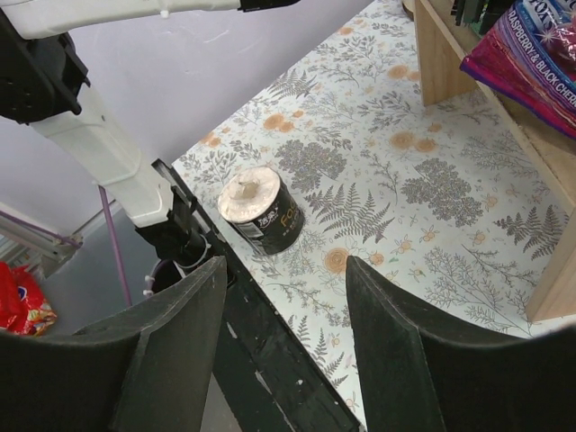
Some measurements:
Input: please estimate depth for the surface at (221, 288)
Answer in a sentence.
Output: It's 135 millimeters away.
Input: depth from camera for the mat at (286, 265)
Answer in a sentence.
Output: Its depth is about 546 millimeters.
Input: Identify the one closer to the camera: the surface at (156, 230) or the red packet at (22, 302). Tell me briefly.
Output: Looks like the surface at (156, 230).
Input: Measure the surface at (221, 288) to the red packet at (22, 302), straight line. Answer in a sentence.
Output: It's about 739 millimeters.
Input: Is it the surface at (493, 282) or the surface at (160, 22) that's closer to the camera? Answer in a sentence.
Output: Pretty sure it's the surface at (493, 282).
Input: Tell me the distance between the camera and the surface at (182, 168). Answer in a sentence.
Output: That's 780 millimeters.
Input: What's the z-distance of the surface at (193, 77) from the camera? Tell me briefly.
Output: 756 millimeters or so.
